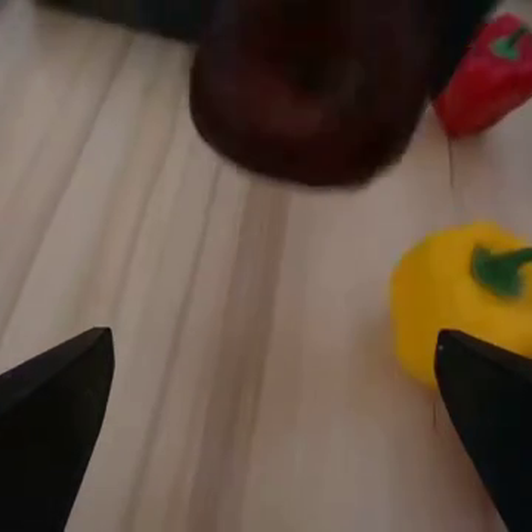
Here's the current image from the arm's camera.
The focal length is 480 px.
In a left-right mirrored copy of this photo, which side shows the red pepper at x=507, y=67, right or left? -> left
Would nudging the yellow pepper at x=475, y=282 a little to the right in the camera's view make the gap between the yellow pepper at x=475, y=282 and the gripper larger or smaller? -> larger
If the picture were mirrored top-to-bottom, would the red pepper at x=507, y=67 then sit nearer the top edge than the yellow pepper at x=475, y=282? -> no
